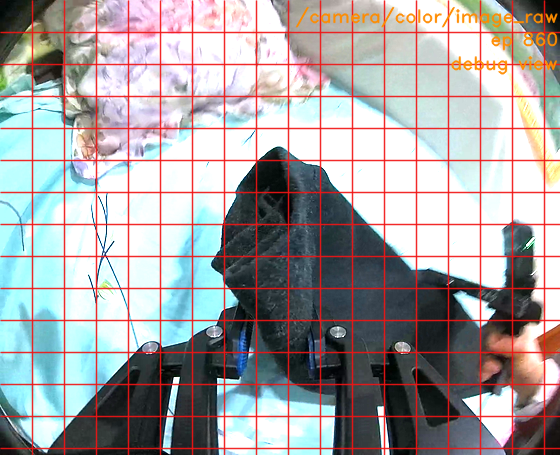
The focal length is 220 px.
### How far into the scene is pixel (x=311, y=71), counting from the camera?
Depth: 15.0 in.

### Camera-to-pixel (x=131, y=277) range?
I'd estimate 5.7 in.

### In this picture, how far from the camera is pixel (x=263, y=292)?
Around 3.1 in.

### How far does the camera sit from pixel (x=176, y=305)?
Estimated at 6.0 in.

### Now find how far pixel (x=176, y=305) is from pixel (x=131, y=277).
1.7 in

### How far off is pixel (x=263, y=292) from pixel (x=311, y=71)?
They're about 19.6 in apart.

